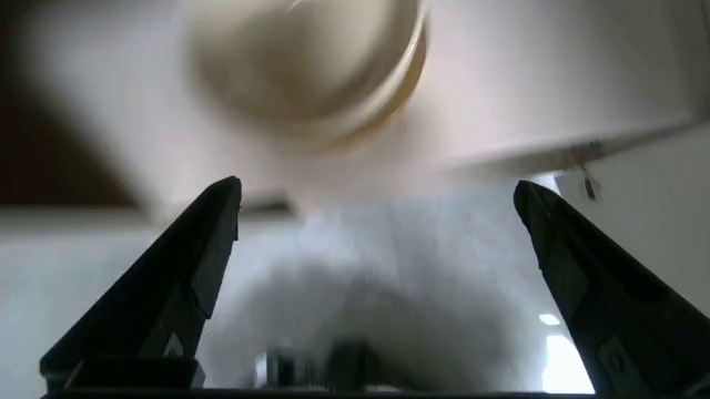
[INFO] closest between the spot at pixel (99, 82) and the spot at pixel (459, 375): the spot at pixel (99, 82)
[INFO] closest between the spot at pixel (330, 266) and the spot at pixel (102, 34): the spot at pixel (102, 34)
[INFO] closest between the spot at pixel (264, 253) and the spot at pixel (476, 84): the spot at pixel (476, 84)
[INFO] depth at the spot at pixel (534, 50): 9 in
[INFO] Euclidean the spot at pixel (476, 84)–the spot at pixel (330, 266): 20 in
